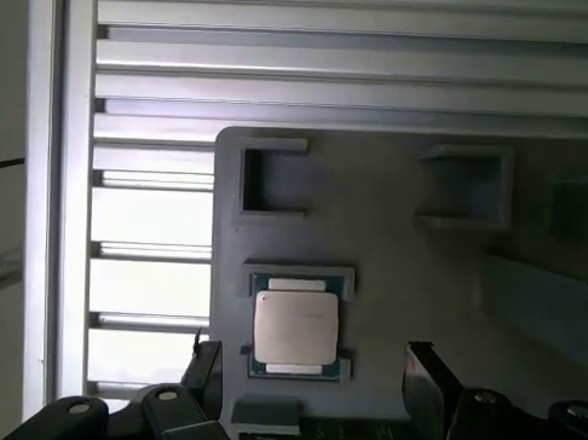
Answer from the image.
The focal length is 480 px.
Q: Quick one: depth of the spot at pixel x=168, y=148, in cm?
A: About 25.8 centimeters
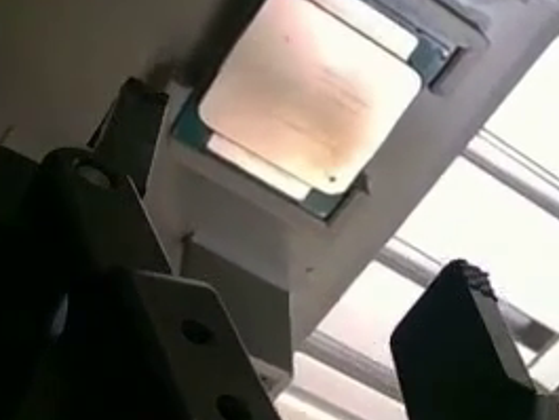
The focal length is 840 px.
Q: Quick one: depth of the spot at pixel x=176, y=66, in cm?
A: About 20.5 centimeters
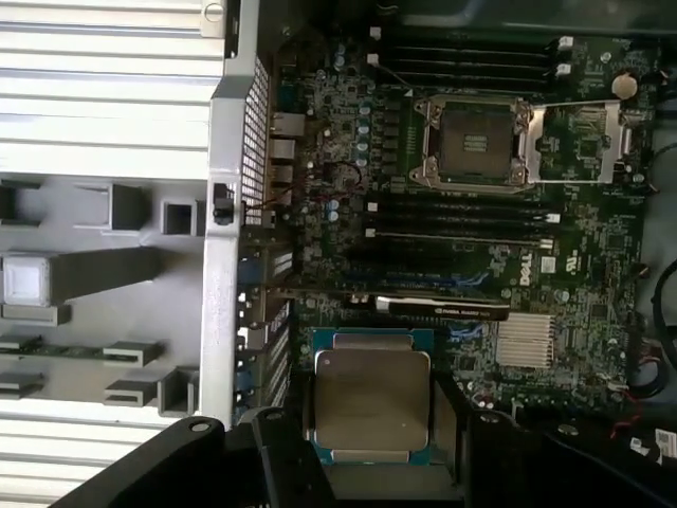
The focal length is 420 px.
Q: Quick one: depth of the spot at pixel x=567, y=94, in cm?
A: About 33.6 centimeters
